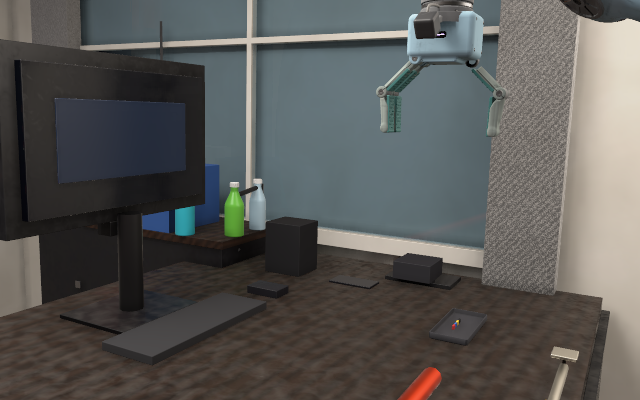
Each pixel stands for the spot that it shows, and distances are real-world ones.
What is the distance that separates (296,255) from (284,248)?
0.171 ft

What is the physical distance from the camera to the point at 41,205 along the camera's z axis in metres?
1.335

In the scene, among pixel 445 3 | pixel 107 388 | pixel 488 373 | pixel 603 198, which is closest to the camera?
pixel 445 3

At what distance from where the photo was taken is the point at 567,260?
1.945 m

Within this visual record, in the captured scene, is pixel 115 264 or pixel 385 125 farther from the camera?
pixel 115 264

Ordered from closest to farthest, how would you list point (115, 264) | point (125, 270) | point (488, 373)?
point (488, 373)
point (125, 270)
point (115, 264)

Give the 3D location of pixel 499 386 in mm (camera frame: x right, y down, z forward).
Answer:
(379, 394, 1225)

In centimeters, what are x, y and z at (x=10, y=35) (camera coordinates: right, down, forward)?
(-169.8, -90.2, 318.0)

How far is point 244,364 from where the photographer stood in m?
1.299

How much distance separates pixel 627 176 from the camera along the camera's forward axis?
6.005ft

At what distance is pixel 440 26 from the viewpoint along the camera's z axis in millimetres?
698

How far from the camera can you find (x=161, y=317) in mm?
1517

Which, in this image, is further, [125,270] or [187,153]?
[187,153]

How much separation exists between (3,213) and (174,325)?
1.559 feet

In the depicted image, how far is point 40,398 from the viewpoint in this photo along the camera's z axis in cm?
112.4

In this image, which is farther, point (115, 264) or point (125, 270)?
point (115, 264)

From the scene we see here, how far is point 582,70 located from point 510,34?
262 mm

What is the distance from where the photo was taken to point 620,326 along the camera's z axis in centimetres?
189.1

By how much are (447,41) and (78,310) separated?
4.259 feet

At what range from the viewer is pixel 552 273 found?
73.17 inches

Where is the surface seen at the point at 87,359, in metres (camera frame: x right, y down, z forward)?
(-0.523, 0.359, 1.303)

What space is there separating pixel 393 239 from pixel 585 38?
934 millimetres

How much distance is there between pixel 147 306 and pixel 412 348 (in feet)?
2.442
